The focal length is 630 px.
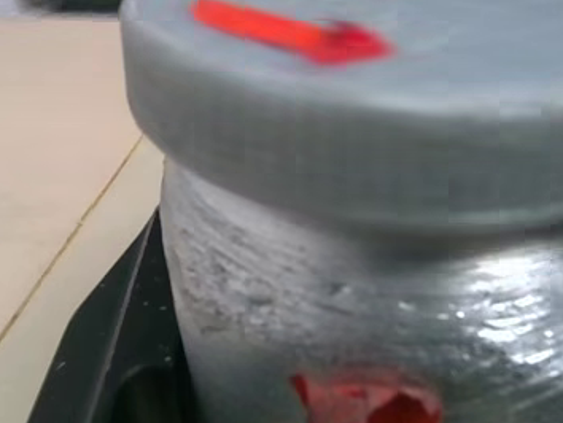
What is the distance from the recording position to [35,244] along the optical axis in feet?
1.116

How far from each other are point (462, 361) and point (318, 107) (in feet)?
0.081

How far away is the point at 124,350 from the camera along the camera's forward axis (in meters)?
0.062

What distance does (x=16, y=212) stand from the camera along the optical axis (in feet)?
1.195

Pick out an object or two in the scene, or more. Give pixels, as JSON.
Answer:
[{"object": "lid", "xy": [417, 64]}]

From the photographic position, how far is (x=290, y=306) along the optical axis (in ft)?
0.179

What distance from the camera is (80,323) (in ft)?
0.216

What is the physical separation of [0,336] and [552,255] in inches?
11.29

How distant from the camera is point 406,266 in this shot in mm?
53

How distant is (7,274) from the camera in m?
0.324

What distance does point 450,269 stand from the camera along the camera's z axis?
53 millimetres

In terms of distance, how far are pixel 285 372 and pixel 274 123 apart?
0.86 inches

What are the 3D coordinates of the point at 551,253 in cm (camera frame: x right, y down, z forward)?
(2.3, 0.4, 5.2)

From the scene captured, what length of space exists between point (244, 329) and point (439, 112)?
25mm

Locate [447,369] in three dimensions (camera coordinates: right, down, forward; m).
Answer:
(0.014, 0.013, 0.054)
